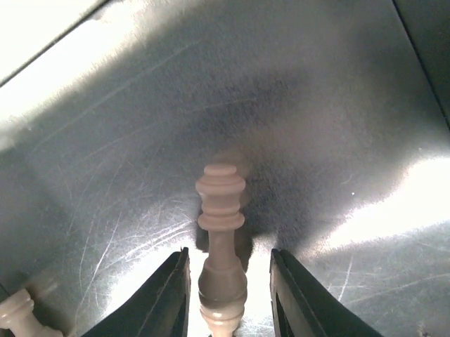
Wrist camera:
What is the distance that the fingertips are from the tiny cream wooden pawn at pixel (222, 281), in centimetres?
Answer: I'd put it at 0.7cm.
